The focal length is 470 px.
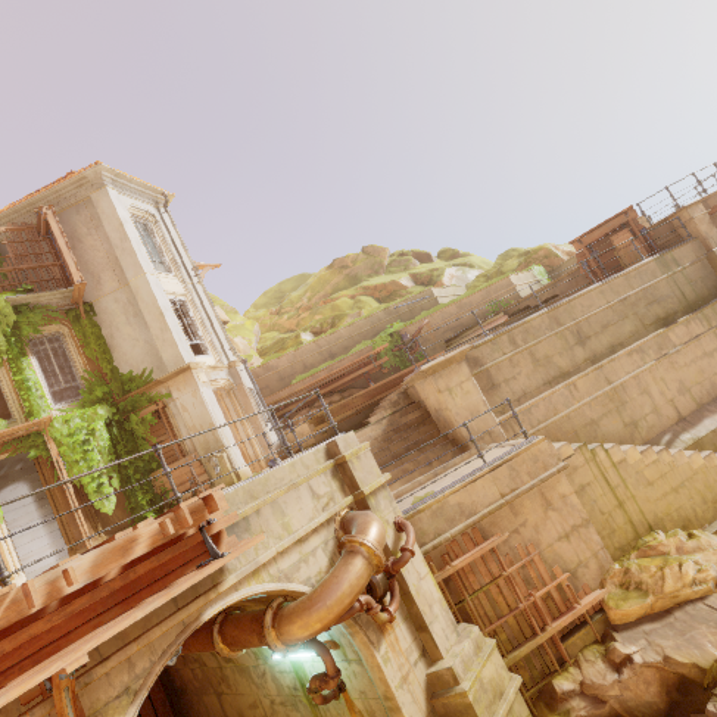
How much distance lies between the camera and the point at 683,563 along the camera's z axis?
9.34 metres

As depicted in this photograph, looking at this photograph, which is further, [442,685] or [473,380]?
[473,380]

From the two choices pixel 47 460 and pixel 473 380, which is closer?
pixel 473 380

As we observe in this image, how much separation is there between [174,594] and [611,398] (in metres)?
12.9

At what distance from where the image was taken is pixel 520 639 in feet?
29.2

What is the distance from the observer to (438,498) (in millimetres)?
9218

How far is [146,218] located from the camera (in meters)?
19.7

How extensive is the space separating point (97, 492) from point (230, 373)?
21.0 feet

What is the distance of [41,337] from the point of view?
16.4m

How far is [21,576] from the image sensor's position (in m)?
13.3

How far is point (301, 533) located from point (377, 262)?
29.9 metres

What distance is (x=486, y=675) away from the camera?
770 centimetres

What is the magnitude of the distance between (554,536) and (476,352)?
5455 millimetres

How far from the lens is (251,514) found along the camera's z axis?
6706 millimetres

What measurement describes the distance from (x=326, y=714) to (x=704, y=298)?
16213 millimetres

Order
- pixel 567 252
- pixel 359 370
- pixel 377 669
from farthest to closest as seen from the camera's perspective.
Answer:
pixel 567 252 > pixel 359 370 > pixel 377 669

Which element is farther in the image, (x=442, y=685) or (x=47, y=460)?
(x=47, y=460)

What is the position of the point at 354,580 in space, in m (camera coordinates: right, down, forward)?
(-0.07, 3.02, 6.37)

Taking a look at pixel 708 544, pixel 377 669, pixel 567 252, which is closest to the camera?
pixel 377 669

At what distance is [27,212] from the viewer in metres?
17.5

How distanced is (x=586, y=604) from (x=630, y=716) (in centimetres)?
172

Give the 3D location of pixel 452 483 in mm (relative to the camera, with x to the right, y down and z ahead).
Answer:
(1862, 2498, 9433)

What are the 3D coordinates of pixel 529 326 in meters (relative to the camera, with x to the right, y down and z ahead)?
(5.01, -0.95, 14.06)
